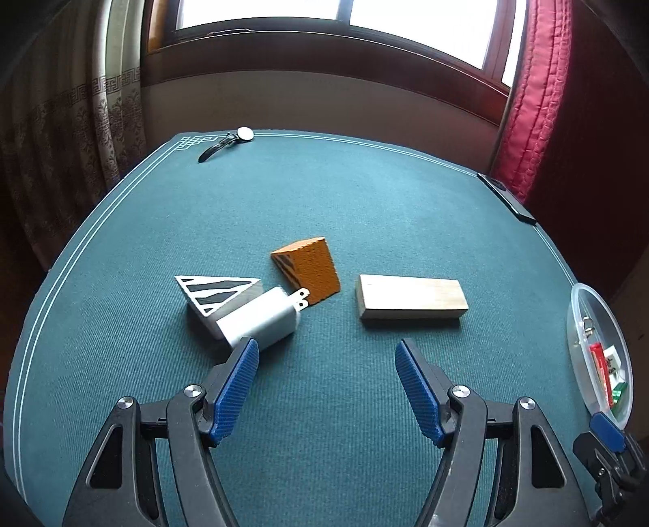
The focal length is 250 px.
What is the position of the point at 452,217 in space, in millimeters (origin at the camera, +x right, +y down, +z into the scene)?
(167, -76, 294)

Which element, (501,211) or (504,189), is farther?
(504,189)

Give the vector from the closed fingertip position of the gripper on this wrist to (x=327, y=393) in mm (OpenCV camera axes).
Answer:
(1, 36, 7)

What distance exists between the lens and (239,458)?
104 mm

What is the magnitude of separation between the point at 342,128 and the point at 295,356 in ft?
1.958

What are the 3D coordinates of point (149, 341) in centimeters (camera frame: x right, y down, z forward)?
(-12.2, 4.6, 13.7)

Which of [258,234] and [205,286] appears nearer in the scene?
[205,286]

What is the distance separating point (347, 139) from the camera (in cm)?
42.5

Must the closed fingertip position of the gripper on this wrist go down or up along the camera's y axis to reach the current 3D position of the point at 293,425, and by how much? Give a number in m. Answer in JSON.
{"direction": "down", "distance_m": 0.050}

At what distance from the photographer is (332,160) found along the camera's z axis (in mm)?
343

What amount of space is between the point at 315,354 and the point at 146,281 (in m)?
0.148

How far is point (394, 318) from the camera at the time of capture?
7.00 inches

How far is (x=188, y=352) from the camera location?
0.457ft

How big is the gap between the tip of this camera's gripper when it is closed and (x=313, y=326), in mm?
37

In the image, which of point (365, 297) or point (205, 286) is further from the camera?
point (365, 297)

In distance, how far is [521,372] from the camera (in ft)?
0.517

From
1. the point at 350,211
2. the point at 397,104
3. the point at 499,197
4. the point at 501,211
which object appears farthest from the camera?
the point at 397,104

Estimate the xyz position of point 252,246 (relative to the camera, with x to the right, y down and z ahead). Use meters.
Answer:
(-0.063, -0.024, 0.207)

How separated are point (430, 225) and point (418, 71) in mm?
500

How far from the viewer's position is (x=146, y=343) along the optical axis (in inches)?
5.35

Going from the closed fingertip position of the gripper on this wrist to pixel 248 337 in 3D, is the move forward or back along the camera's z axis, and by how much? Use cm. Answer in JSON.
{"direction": "back", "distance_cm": 1.9}

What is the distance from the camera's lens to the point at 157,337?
0.141 meters

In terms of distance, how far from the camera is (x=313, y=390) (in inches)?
5.43

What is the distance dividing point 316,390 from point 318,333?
3.9 cm

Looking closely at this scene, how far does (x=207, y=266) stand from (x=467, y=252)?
0.860 ft

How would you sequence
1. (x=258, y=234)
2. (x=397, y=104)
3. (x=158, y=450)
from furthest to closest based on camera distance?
1. (x=397, y=104)
2. (x=258, y=234)
3. (x=158, y=450)

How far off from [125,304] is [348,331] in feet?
0.572
